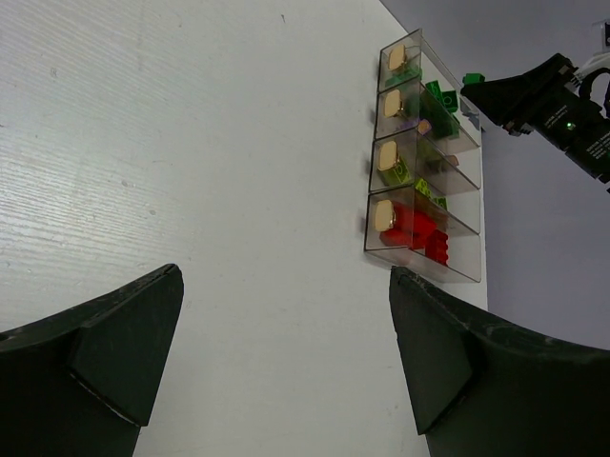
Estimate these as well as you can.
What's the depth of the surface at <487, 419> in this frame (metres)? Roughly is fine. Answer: About 0.07 metres.
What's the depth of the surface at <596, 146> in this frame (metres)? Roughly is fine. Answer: About 0.44 metres.
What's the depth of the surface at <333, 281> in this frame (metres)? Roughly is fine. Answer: About 0.43 metres.
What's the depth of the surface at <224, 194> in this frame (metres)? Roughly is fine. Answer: About 0.34 metres.
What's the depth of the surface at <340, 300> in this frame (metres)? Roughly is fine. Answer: About 0.43 metres.
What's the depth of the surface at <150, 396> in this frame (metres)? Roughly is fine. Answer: About 0.12 metres.
